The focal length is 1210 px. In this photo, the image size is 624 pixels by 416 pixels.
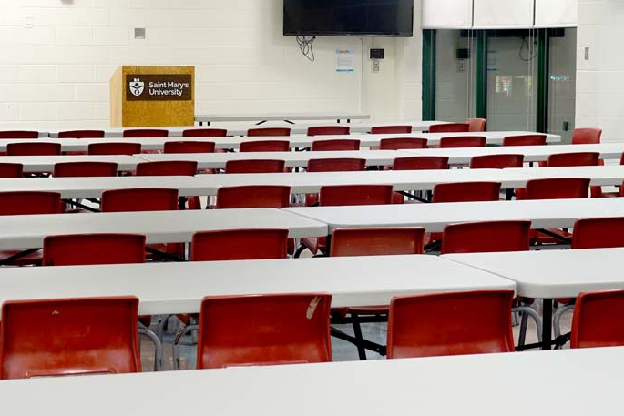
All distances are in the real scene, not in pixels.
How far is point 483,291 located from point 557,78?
35.3 ft

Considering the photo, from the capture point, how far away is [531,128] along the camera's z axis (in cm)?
1447

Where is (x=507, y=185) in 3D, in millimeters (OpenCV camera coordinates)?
(1136, -132, 6998)

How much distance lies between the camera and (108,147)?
9278 mm

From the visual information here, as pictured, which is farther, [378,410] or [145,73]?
[145,73]

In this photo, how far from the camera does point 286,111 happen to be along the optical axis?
15.9 metres

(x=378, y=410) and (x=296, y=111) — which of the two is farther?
(x=296, y=111)

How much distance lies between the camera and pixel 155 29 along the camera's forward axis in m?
15.5

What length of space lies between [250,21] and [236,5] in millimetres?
276

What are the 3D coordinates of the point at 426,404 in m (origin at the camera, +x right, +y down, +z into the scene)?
(0.24, 0.40, 2.50)

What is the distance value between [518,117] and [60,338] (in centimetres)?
1181

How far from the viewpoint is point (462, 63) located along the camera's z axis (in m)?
15.8

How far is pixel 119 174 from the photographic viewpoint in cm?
968

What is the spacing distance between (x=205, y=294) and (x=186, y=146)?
613cm

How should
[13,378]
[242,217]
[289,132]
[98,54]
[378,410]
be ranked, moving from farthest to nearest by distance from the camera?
[98,54], [289,132], [242,217], [13,378], [378,410]

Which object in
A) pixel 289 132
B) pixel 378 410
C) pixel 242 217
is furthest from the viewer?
pixel 289 132

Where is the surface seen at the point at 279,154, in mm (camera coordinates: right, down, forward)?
(-238, -390, 8761)

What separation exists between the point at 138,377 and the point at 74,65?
1289 centimetres

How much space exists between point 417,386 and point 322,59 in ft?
45.6

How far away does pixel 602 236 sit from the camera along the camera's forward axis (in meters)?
5.17

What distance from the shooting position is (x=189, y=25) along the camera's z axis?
51.3 feet

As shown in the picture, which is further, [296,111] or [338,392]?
[296,111]

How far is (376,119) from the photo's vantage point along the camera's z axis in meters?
16.9
